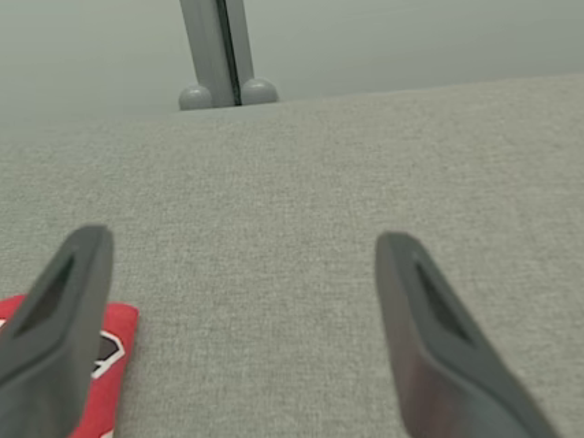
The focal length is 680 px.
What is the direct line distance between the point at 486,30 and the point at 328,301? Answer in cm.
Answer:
About 49.2 centimeters
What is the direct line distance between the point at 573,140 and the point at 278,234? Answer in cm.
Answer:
About 16.5 centimeters
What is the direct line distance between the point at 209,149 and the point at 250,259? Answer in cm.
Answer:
About 11.1 centimeters
